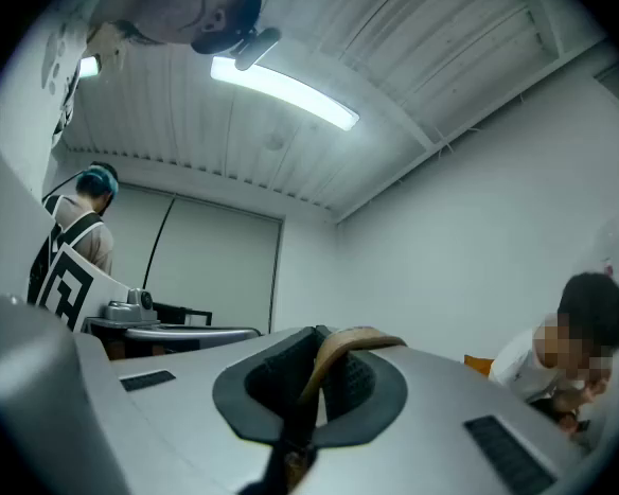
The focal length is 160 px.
From this vantage point, how far off is the spot at <254, 258>?
(A) 22.1 ft
(B) 13.6 ft
(C) 8.4 ft
(D) 5.2 ft
C
Would you say the spot at <393, 255> sits under 3.1 ft away from the camera?
(A) Yes
(B) No
B
Depth of the spot at <338, 226> from the viewer?
(A) 10.6 ft
(B) 6.0 ft
A
Quick one: the spot at <412, 164> or the spot at <236, 280>, which is farther out from the camera?
(A) the spot at <412, 164>
(B) the spot at <236, 280>
B
Given the spot at <391, 111> and the spot at <273, 191>, return the one farther from the camera.
(A) the spot at <273, 191>
(B) the spot at <391, 111>
A
